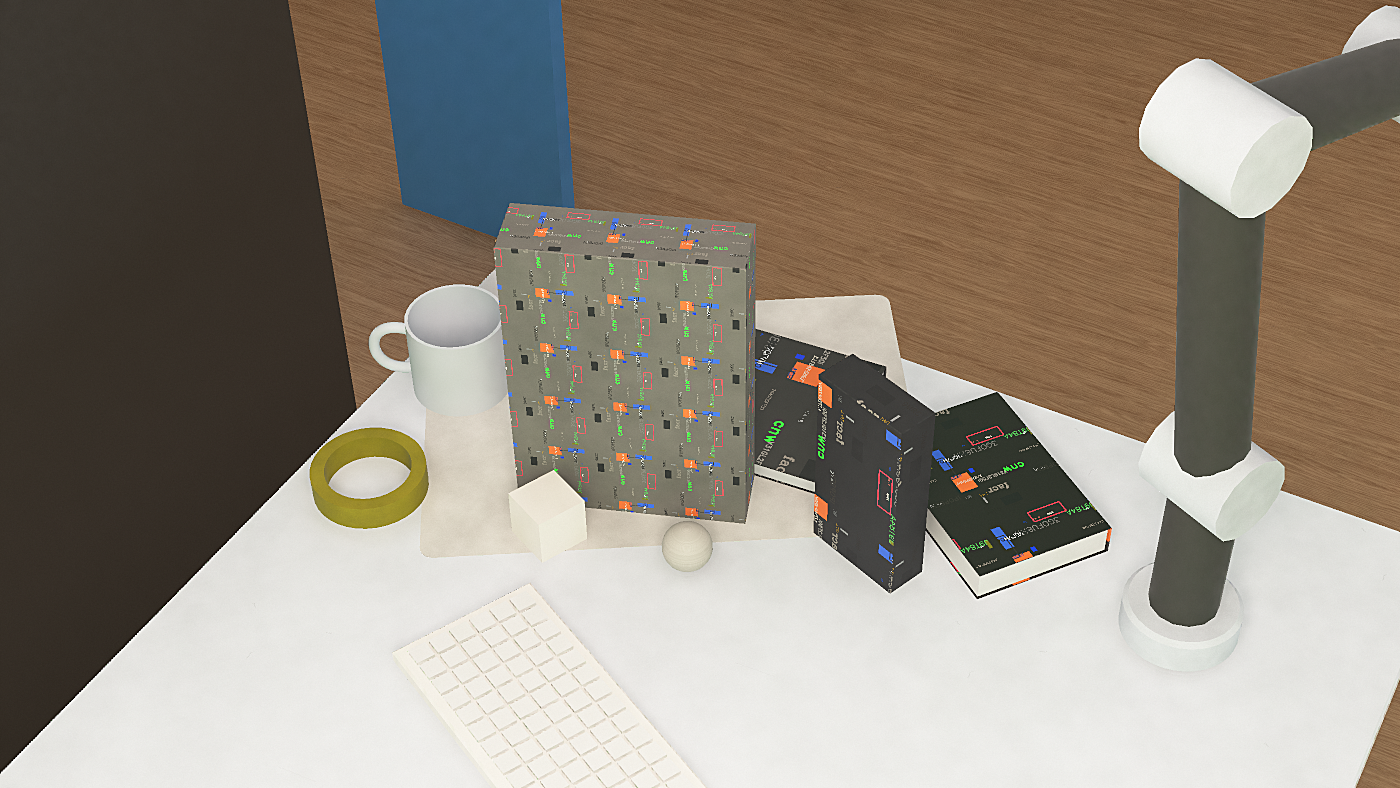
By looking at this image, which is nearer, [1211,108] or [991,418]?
[1211,108]

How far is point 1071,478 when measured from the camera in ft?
6.093

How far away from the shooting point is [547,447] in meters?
1.794

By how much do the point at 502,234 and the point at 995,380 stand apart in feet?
5.192

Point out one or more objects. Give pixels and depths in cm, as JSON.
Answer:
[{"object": "cube", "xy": [548, 516], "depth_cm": 176.7}, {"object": "ball", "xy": [687, 546], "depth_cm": 175.3}]

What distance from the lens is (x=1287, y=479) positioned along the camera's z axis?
2.971 metres

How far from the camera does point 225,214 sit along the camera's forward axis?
214.0 cm

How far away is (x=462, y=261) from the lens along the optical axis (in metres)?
3.349

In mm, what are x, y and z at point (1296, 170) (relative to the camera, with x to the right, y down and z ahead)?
(379, -142, 1351)

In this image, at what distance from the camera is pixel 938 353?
3.175 meters

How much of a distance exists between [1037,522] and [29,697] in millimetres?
1026

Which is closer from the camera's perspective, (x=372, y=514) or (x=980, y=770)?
(x=980, y=770)

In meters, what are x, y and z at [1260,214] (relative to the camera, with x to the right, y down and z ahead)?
(0.364, -0.117, 1.380)

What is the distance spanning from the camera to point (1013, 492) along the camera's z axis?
5.921 ft

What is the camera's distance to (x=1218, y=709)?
1668 millimetres

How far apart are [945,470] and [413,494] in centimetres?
45.8

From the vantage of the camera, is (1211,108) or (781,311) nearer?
(1211,108)

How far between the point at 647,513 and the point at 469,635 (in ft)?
0.674
